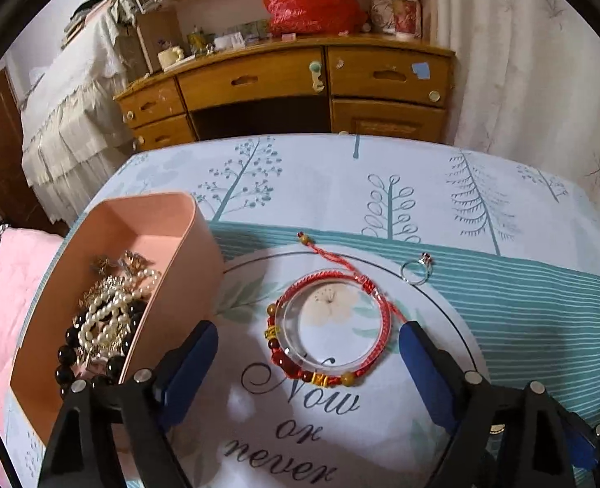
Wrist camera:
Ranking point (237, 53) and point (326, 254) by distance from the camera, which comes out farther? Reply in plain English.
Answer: Seen from the camera, of point (237, 53) and point (326, 254) the further one is point (237, 53).
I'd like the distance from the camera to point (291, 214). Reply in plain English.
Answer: Seen from the camera, point (291, 214) lies at a depth of 0.180 meters.
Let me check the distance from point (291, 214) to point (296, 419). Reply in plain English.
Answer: Point (296, 419) lies at a distance from point (291, 214) of about 0.131 meters.
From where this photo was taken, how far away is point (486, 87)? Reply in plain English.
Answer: The camera sees point (486, 87) at a depth of 0.351 meters.
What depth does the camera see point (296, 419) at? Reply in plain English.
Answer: From the lens, point (296, 419) is about 0.097 meters away.
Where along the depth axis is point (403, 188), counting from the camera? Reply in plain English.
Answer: The depth of point (403, 188) is 0.185 meters.
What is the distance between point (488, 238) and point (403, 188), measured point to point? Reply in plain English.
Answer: The distance from point (488, 238) to point (403, 188) is 0.077 meters.
